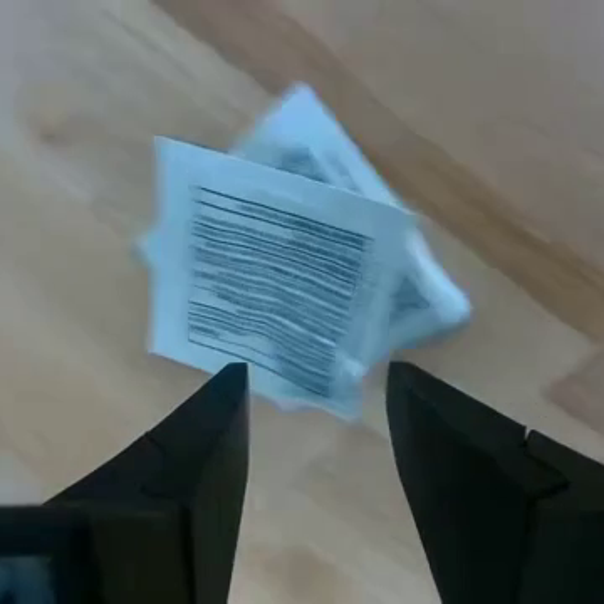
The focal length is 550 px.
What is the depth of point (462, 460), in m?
0.074
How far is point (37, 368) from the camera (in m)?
0.142
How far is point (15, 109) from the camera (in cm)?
11.2
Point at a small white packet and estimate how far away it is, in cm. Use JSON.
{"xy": [275, 249], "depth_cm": 10.5}
